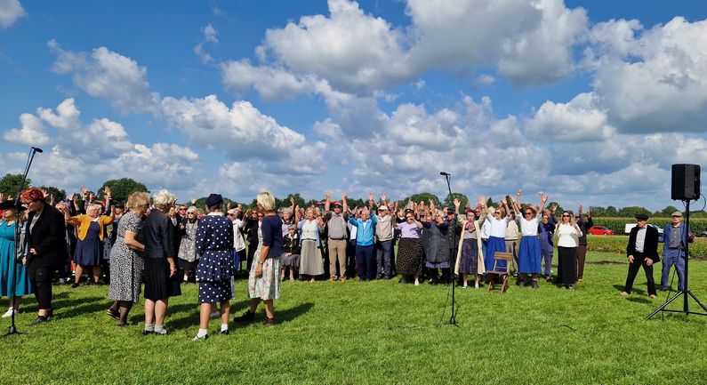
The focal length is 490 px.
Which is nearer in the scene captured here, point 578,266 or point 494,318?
point 494,318

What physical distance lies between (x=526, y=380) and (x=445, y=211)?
27.6 ft

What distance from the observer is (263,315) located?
9039 mm

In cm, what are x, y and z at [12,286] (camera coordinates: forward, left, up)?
(815, 569, -158)

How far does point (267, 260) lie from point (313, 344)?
1.73 meters

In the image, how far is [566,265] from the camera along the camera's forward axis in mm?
12891

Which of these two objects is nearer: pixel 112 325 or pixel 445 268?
pixel 112 325

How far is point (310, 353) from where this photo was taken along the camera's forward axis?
20.8 ft

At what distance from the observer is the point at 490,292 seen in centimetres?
1172

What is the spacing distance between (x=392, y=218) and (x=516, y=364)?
947cm

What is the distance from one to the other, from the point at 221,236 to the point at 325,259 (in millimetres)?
8546

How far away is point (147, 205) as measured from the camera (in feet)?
25.1

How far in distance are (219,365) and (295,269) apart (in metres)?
9.16

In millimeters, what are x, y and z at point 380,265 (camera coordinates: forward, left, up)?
(14969, -819, -2238)

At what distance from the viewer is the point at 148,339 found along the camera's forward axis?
7145 mm

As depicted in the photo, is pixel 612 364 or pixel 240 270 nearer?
pixel 612 364

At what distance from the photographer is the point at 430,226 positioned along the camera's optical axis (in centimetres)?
1375

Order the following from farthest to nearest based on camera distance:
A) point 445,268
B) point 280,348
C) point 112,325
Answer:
point 445,268 > point 112,325 > point 280,348

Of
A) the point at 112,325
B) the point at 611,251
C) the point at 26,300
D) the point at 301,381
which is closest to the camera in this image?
the point at 301,381

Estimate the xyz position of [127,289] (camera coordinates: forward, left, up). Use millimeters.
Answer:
(7723, 3577, -1535)

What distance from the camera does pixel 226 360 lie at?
238 inches

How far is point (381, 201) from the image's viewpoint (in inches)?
633

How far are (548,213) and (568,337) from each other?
8.10m
